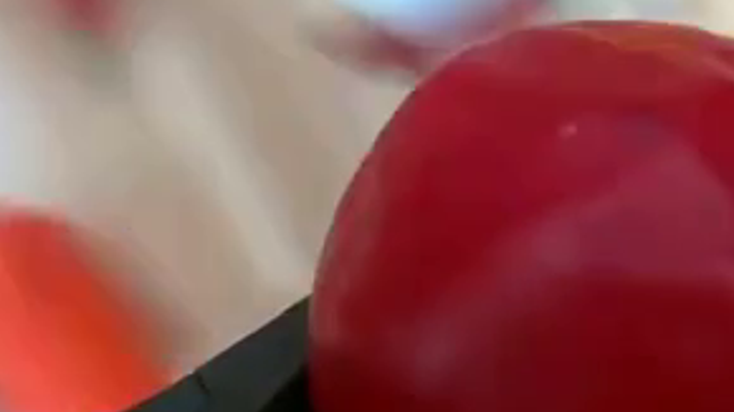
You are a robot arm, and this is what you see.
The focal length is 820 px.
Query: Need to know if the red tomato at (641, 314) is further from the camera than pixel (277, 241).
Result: no
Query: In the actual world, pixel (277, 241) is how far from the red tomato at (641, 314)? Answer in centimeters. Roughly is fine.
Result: The distance is about 18 cm.
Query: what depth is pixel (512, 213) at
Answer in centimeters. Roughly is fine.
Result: That's 7 cm.
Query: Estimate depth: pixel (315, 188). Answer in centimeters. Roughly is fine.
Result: Pixel (315, 188) sits about 23 cm away.
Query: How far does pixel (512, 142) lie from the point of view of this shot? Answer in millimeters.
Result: About 69 mm from the camera.
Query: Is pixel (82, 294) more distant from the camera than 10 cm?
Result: yes
